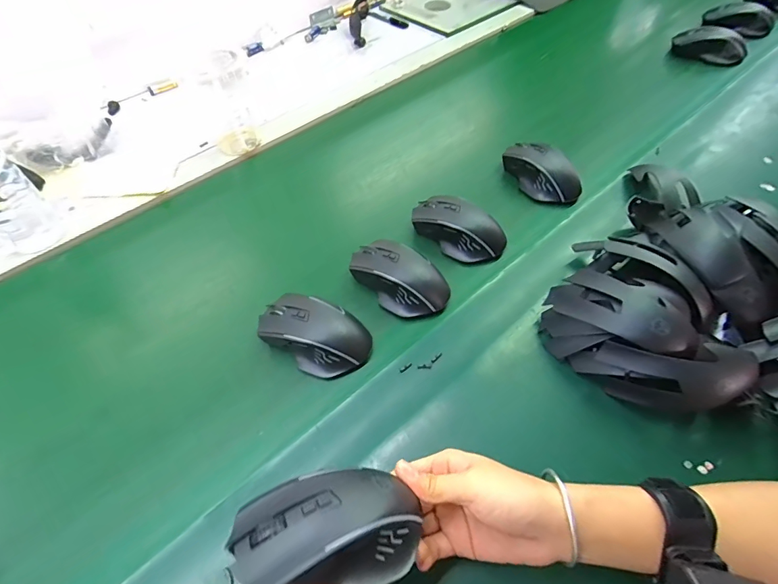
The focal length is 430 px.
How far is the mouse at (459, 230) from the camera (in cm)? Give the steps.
Edges: (422, 200), (497, 259)
Actual size ≈ 11.3 cm
Size in pixels = √((497 − 422)² + (259 − 200)²) = 95 px
Depth = focal length × actual size / size in pixels = 430 × 11.3 / 95 = 51.1 cm
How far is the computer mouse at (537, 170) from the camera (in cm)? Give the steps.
Edges: (505, 171), (577, 171)
Actual size ≈ 9.5 cm
Size in pixels = 577 − 505 = 72 px
Depth = focal length × actual size / size in pixels = 430 × 9.5 / 72 = 56.7 cm
